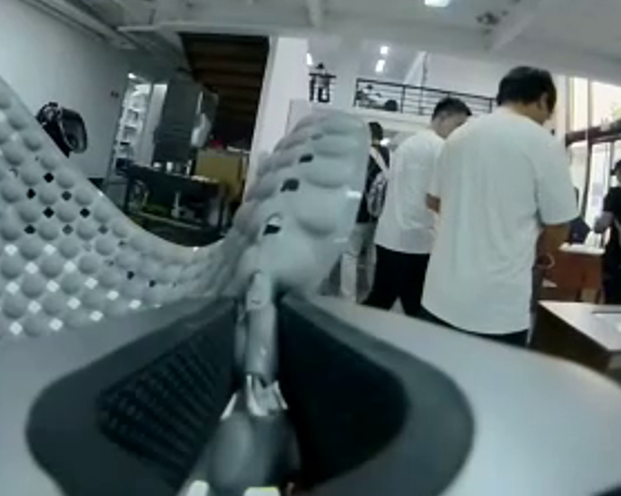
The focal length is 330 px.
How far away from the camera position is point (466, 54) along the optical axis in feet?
9.237

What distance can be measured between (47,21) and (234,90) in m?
2.444

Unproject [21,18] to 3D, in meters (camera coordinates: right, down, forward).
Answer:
(-3.000, -2.112, 2.111)

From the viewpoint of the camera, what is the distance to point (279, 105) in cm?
374.6

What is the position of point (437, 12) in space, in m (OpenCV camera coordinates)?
(1.256, -2.044, 2.491)

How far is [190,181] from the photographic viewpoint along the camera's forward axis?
9.835 ft

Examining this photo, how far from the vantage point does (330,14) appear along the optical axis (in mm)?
2771

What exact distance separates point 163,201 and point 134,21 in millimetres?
2186

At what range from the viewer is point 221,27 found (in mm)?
2902

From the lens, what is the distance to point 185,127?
11.319 ft

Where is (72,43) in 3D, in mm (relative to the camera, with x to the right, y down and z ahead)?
(-2865, -2250, 2856)

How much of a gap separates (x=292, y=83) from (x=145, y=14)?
2077 millimetres

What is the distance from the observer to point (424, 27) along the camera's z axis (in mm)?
2762

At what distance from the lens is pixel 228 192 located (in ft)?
11.202

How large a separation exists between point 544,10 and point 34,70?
16.114 feet

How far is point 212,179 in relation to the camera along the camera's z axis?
11.138ft
